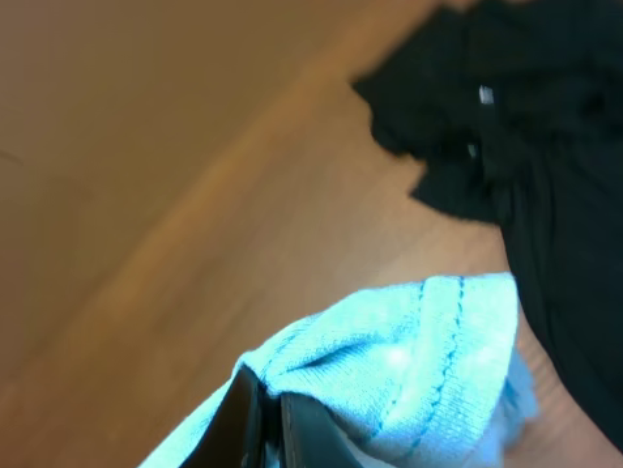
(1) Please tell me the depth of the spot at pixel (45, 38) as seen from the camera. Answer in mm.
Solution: 458
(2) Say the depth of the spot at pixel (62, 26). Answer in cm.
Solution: 46.3
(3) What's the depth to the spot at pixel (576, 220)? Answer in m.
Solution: 0.491
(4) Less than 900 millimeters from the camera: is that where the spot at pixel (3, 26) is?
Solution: Yes.
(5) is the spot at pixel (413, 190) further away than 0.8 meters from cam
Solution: No.
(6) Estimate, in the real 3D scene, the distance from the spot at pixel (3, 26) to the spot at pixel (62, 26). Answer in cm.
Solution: 6.1
